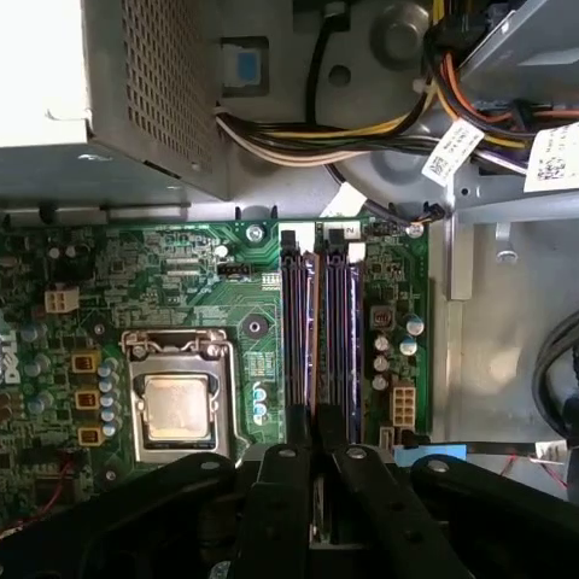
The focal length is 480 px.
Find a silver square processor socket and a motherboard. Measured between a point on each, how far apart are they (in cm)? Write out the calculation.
Silver square processor socket: pixel (175, 397), depth ≈ 22.6 cm
Motherboard: pixel (82, 356), depth ≈ 22.3 cm
Difference in the image plane ≈ 4.7 cm
Depth difference = 22.6 − 22.3 = 0.3 cm
Straight-line distance = √(difference in the image plane² + depth difference²) = √(4.7² + 0.3²) = 4.7 cm
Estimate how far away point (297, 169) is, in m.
0.223
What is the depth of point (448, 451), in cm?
21.4
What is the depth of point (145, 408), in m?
0.227
